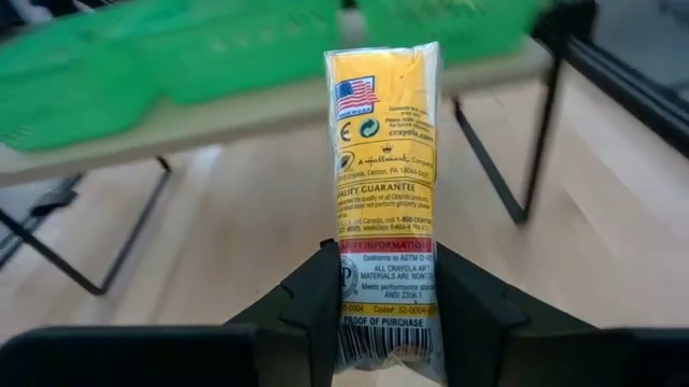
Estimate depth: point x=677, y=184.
Approximately 29.8 centimetres.
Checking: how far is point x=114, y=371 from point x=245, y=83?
Approximately 23.7 centimetres.
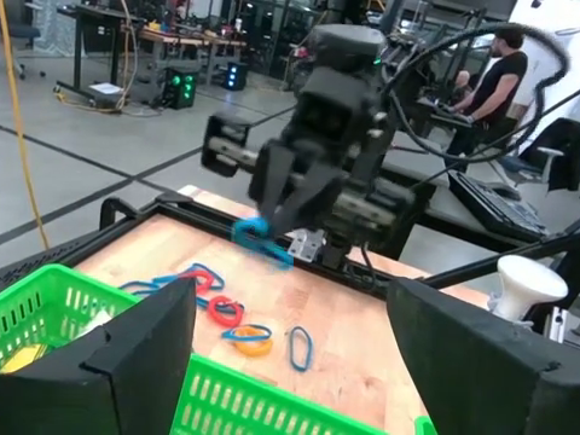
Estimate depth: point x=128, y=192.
Approximately 260.5 centimetres.
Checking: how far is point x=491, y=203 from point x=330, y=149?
Approximately 97.1 centimetres.
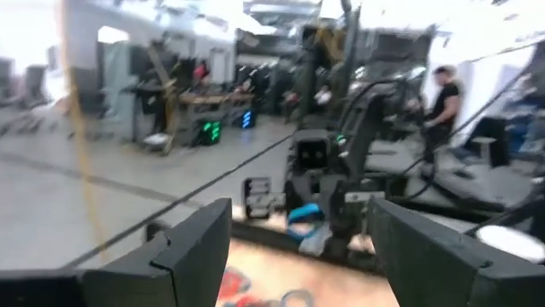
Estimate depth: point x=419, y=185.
Approximately 109.3 centimetres.
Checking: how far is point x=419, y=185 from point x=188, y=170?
Approximately 307.6 centimetres.
